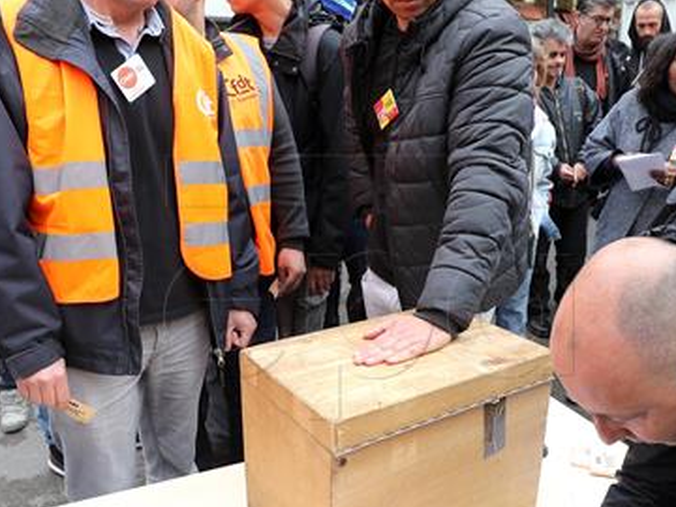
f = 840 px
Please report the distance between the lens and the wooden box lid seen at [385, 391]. ~1.08 meters
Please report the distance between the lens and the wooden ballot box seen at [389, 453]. ~1.08 meters
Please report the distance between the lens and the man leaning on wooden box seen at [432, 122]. ~1.57 meters
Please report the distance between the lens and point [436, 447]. ~1.13 meters
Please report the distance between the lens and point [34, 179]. ~1.46 meters
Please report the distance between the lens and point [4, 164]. ~1.42 meters
